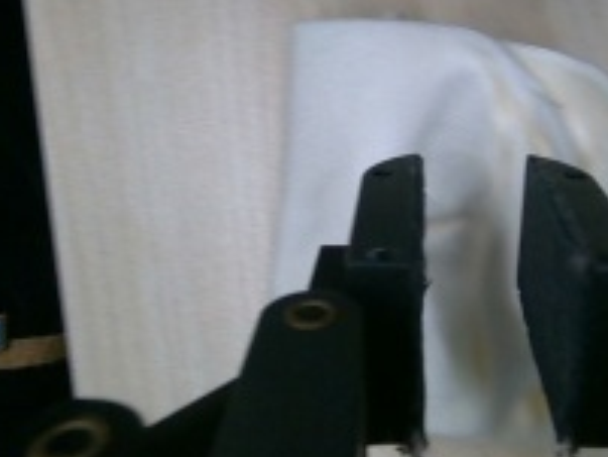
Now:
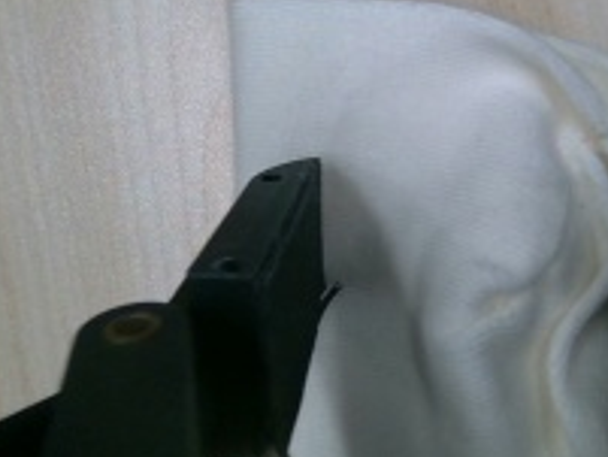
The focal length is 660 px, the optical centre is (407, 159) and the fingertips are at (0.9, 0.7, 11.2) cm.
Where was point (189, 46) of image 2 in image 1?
[269, 65]
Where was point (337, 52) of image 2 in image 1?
[362, 63]
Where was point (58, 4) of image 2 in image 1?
[176, 30]
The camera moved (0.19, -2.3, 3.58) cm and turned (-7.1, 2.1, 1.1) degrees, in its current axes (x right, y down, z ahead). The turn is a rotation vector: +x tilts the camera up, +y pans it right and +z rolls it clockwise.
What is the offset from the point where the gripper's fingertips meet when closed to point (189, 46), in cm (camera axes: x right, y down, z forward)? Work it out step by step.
Same point in image 1: (269, 65)
Lens distortion: small
Corrected for the turn = (269, 65) rotated by (7.1, -2.1, -1.1) degrees = (237, -19)
Parallax in y = -19 - 46 = -65 px
Pixels from centre = -19 - 159 = -178 px
Depth = (focal length * move down - pixels from centre * move ahead) / parallax = (660 * (-2.3) - (-178) * 3.58) / (-65) = (-1518 - (-637.24)) / (-65) = -880.76 / (-65) = 13.6 cm
Right of the camera = (x - centre x) * depth / focal length = (189 - 407) * 13.6 / 660 = -4.5 cm
Down from the camera = (y - centre y) * depth / focal length = (46 - 159) * 13.6 / 660 = -2.3 cm
From the fingertips = (right, down, depth) - fingertips = (-4.5, -2.3, 13.6) - (0.9, 0.7, 11.2) = (-5.4, -3.0, 2.4) cm
Between the fingers? no
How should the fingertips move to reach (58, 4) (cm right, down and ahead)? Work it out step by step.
Same point in image 1: (176, 30)
Lens distortion: small
Corrected for the turn = (176, 30) rotated by (7.1, -2.1, -1.1) degrees = (137, -55)
Parallax in x = 137 - 58 = 79 px
Pixels from centre = 137 - 407 = -270 px
Depth = (focal length * move right - pixels from centre * move ahead) / parallax = (660 * 0.19 - (-270) * 3.58) / 79 = (125.4 - (-966.6)) / 79 = 1092 / 79 = 13.8 cm
Right of the camera = (x - centre x) * depth / focal length = (58 - 407) * 13.8 / 660 = -7.3 cm
Down from the camera = (y - centre y) * depth / focal length = (4 - 159) * 13.8 / 660 = -3.2 cm
From the fingertips = (right, down, depth) - fingertips = (-7.3, -3.2, 13.8) - (0.9, 0.7, 11.2) = (-8.2, -3.9, 2.6) cm
Between the fingers? no
